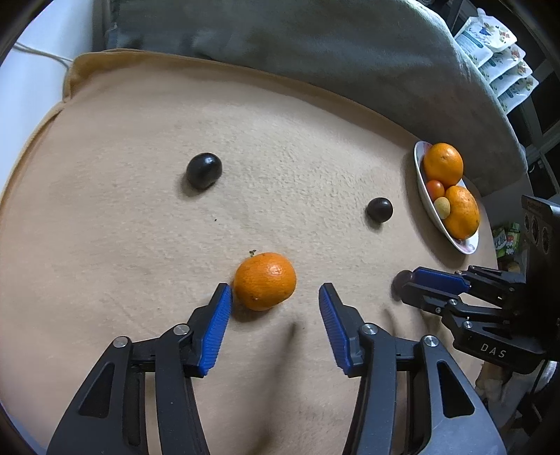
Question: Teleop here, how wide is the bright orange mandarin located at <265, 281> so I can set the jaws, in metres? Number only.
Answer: 0.036

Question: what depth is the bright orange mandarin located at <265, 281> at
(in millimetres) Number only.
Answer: 112

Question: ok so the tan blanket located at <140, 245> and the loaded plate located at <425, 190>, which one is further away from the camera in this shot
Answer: loaded plate

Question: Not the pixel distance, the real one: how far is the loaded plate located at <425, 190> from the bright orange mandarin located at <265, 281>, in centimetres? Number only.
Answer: 20.9

